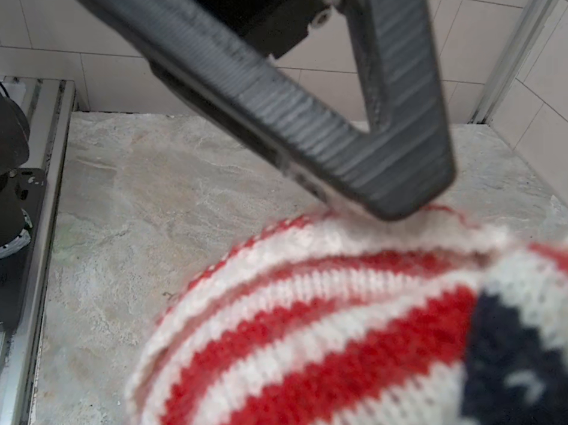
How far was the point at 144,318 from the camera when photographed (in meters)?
0.37

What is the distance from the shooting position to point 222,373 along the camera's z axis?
0.06 metres

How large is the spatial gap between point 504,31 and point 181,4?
82.5 cm

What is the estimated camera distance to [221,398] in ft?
0.19

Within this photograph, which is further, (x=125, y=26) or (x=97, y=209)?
(x=97, y=209)

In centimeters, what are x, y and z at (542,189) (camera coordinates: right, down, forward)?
(41.2, -2.9, 65.6)

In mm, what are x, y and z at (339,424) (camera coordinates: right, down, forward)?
(7, 25, 48)

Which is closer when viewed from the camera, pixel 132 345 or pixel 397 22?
pixel 397 22

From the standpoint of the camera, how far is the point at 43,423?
28.8cm

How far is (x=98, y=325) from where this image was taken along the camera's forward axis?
354 millimetres

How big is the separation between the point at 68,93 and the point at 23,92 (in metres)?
0.06

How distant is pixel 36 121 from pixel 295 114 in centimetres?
58.3

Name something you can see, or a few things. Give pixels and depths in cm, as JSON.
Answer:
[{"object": "red-and-white striped sweater", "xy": [351, 383], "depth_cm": 5.1}]

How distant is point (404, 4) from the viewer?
0.07 meters

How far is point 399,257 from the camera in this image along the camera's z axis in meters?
0.07

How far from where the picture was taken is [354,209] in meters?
0.08

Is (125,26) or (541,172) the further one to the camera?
(541,172)

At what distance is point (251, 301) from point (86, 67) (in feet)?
2.18
